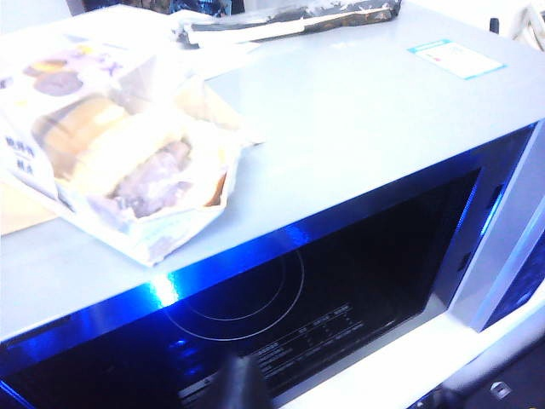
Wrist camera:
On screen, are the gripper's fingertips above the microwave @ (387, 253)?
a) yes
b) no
b

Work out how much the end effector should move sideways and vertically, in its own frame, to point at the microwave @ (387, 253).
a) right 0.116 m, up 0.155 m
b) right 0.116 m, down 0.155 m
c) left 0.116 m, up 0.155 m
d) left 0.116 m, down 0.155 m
b

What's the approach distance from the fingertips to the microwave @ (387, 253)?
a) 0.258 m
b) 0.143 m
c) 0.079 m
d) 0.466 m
a

